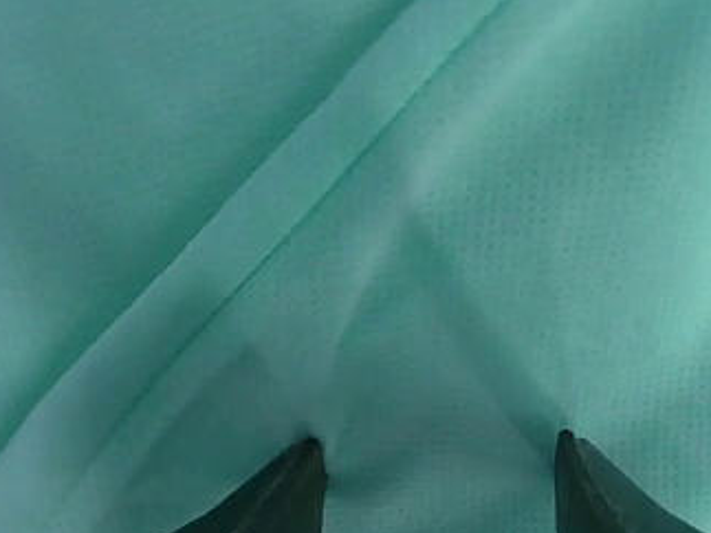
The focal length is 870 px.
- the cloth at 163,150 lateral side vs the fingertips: Left.
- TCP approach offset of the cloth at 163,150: 0.9 inches.
